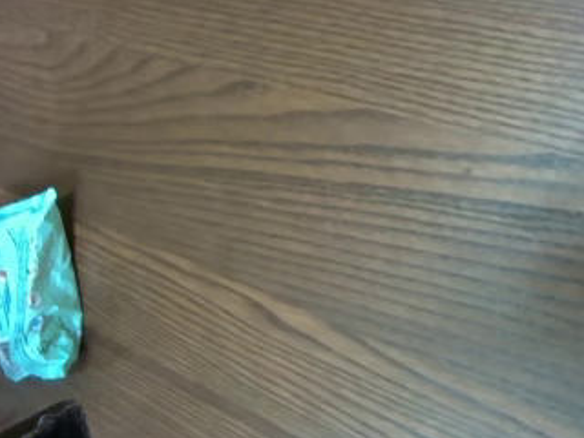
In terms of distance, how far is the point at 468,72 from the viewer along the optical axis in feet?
0.937

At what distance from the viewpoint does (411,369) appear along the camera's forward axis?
1.009 feet

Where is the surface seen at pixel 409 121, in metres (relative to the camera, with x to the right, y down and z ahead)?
(0.062, -0.051, 0.303)

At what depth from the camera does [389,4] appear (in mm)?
307

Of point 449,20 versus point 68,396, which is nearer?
point 449,20

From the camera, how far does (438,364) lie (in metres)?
0.299

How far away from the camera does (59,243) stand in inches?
16.90

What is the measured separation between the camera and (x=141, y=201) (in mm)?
406

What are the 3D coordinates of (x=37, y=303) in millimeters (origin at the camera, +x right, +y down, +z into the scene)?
(-166, 56, 418)

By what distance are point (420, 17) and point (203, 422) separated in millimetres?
276

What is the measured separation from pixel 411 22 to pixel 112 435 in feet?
1.110

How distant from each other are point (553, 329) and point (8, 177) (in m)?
0.405

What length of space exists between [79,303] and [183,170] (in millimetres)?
132

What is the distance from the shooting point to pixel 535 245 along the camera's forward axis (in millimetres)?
271

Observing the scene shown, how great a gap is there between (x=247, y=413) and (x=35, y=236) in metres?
0.185

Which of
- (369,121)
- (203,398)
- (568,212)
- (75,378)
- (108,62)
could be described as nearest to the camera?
(568,212)

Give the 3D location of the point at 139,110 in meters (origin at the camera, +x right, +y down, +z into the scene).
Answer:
(-0.097, -0.071, 0.404)

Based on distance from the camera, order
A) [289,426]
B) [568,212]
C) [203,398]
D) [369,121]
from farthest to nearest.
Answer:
1. [203,398]
2. [289,426]
3. [369,121]
4. [568,212]

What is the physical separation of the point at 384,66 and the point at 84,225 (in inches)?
9.63

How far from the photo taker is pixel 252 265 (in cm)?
36.0

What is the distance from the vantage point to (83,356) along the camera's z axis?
443 millimetres

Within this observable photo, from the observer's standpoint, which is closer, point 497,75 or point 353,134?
point 497,75

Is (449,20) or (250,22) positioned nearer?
(449,20)
